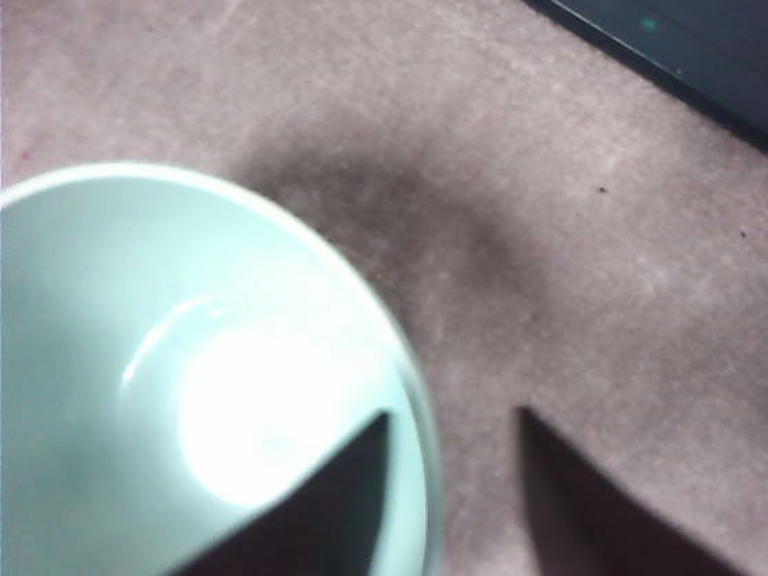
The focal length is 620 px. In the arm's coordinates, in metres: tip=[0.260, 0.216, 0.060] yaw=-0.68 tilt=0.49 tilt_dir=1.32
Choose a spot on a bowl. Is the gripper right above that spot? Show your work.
Bowl: pixel (197, 349)
Where the gripper would land: (456, 428)
Gap right in the image ≈ -0.075 m
Gap up in the image ≈ 0.014 m
Image right, in the arm's axes = (cos(yaw), sin(yaw)) = (cos(-0.68), sin(-0.68)) = (0.778, -0.629)
Image up, in the arm's axes = (-sin(yaw), cos(yaw)) = (0.629, 0.778)
Move = gap right * image right + gap up * image up = -0.075 * (0.778, -0.629) + 0.014 * (0.629, 0.778) = (-0.050, 0.058) m
Goal = tip + move = (0.260, 0.216) + (-0.050, 0.058) = (0.210, 0.274) m
Length of the move = sqrt((-0.050)^2 + 0.058^2) = 0.077 m
Lined up (within 0.02 m)? 0.077 >= 0.02, so no
